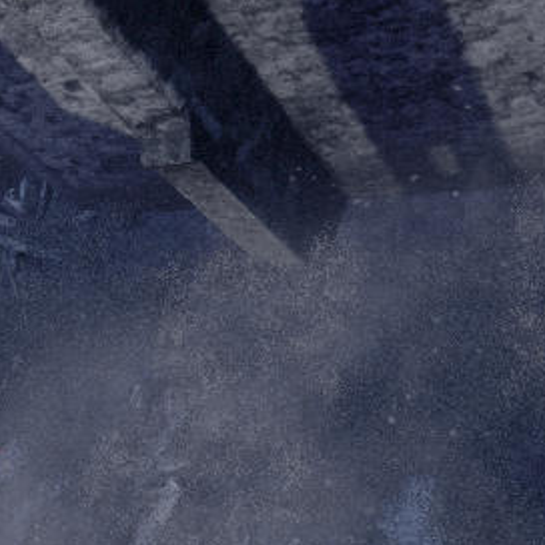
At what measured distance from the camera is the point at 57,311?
30.1ft

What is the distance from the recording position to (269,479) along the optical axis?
228 inches

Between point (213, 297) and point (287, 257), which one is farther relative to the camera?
point (213, 297)

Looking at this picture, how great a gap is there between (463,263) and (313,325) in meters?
1.68

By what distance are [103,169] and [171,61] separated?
3874 millimetres

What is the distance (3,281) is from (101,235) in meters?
1.69

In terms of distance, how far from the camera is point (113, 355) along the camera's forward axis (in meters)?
7.92

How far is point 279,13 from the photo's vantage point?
531 cm

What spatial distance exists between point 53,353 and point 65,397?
2.05 ft

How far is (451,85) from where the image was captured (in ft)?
17.5

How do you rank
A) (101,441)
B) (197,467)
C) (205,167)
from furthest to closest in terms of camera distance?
(101,441), (197,467), (205,167)

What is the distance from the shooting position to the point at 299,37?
215 inches

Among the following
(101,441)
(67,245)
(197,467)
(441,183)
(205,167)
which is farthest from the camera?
(67,245)

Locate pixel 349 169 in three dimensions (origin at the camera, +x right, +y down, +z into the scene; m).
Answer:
(0.88, -1.16, 6.98)

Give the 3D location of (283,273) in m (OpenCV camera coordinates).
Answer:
(0.15, -0.02, 7.02)

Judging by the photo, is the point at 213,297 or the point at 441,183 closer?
the point at 441,183

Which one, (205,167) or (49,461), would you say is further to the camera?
(49,461)

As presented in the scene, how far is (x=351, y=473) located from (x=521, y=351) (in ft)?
5.60

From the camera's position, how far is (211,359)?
272 inches

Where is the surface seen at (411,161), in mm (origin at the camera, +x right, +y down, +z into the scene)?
(1469, -1171, 6480)

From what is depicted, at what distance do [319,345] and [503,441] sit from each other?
1901mm

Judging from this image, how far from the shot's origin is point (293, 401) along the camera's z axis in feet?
20.4

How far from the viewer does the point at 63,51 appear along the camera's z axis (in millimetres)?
5118
